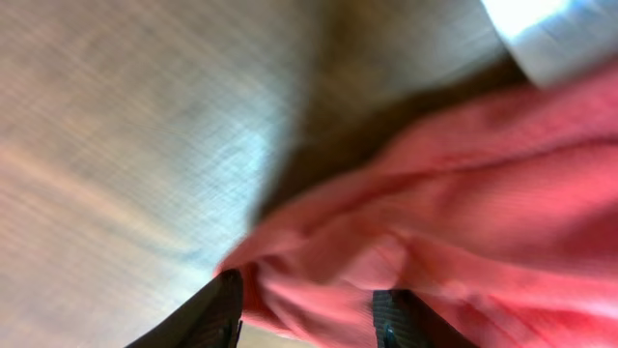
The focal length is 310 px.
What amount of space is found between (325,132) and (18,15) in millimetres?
83

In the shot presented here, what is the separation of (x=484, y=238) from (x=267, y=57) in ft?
0.22

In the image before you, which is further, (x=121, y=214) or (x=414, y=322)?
(x=121, y=214)

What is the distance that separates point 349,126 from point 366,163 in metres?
0.01

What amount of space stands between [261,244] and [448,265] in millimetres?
53

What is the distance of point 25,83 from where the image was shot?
8.9cm

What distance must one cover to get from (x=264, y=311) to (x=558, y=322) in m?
0.09

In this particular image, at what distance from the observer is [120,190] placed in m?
0.10

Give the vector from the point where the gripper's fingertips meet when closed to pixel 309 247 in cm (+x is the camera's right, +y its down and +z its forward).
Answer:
(0.1, -1.3, -0.5)

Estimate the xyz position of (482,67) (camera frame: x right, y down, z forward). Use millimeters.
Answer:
(36, -23, 65)

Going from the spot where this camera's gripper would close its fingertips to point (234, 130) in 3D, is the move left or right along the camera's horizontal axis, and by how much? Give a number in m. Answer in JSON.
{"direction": "left", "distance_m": 0.020}

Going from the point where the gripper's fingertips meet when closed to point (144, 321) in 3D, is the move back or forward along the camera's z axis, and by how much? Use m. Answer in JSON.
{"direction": "forward", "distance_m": 0.049}

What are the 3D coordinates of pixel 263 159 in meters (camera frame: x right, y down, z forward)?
(-0.013, -0.004, 0.088)

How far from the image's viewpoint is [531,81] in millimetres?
64

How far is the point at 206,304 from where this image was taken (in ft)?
0.23

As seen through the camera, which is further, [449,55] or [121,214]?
[121,214]

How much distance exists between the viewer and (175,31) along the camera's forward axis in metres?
0.07

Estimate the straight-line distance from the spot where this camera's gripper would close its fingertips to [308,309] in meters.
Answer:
0.01

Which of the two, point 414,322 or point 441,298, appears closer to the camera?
point 414,322

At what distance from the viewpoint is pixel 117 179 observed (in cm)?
10.2

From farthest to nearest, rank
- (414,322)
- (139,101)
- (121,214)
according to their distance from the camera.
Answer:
1. (121,214)
2. (139,101)
3. (414,322)

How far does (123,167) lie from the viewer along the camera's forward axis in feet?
0.32

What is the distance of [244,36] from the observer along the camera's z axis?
72 millimetres

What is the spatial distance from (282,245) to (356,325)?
0.128ft

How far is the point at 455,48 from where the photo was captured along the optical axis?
0.213 feet

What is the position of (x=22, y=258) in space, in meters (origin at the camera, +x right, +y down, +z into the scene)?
(-0.125, 0.036, 0.135)

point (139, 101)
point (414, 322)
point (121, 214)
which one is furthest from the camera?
point (121, 214)
